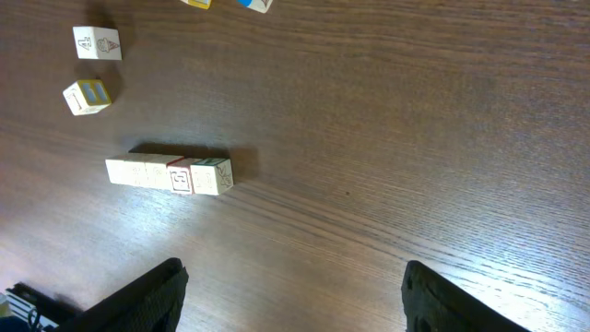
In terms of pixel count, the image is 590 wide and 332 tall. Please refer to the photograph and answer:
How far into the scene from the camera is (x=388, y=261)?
280 millimetres

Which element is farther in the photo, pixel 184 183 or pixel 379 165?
pixel 184 183

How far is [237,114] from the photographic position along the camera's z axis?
0.965ft

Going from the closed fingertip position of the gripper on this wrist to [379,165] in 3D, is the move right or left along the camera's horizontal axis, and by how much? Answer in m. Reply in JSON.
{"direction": "right", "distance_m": 0.075}

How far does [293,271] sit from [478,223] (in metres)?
0.18

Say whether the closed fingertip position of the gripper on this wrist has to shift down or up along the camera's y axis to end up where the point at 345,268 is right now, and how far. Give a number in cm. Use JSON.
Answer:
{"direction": "down", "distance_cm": 6.9}

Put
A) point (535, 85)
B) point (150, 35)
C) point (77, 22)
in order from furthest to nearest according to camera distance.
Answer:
1. point (77, 22)
2. point (150, 35)
3. point (535, 85)

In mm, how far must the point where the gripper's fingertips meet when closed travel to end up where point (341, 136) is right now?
183

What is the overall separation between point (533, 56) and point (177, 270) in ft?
0.81

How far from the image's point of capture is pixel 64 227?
1.541 feet

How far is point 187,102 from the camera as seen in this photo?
0.31 m

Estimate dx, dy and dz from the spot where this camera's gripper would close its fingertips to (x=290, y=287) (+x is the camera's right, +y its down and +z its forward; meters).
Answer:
(-0.001, 0.101, 0.238)

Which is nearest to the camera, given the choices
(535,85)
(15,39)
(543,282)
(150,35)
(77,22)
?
(535,85)

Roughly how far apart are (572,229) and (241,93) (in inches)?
11.32

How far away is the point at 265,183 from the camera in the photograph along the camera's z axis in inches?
12.02

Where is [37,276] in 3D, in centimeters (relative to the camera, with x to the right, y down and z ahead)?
(-47.3, 20.5, 54.9)

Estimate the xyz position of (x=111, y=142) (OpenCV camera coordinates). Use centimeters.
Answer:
(-22.8, -2.9, 37.3)

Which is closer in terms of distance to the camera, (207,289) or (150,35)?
(150,35)

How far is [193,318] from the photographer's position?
0.41 m

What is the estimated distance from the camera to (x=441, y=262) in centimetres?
26.2

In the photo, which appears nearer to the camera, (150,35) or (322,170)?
(322,170)

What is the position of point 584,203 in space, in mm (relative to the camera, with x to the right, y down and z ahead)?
(207, 27, 211)

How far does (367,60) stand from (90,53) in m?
0.28

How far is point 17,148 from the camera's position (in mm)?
453

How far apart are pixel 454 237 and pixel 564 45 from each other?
6.11 inches

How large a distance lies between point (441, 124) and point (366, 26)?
0.312 feet

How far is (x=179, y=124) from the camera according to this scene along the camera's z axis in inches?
12.79
